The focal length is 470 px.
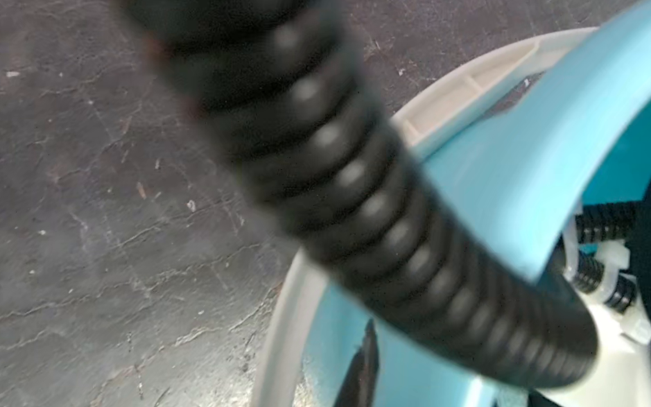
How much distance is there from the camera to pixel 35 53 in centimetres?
21.5

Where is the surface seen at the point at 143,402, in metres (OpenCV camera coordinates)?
(-0.075, 0.077, 0.234)

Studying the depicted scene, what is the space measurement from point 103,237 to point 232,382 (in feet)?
0.277

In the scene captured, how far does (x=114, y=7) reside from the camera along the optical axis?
8.72 inches

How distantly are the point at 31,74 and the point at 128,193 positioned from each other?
0.198 ft

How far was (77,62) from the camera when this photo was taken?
21.9 centimetres

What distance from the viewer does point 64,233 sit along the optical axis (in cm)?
22.3

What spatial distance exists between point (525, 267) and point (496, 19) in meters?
0.250

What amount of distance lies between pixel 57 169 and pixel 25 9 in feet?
0.213

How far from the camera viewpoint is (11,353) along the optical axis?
22.2 centimetres

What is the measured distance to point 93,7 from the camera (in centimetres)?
21.9

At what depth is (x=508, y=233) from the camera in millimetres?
59

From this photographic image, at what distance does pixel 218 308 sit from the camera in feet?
0.784

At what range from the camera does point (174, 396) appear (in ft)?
0.777

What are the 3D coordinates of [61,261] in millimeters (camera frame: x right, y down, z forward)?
(-106, 20, 223)

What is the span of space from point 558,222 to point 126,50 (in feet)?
0.704

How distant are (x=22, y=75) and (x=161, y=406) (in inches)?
5.70

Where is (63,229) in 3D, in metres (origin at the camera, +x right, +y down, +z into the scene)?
(-0.106, 0.008, 0.223)
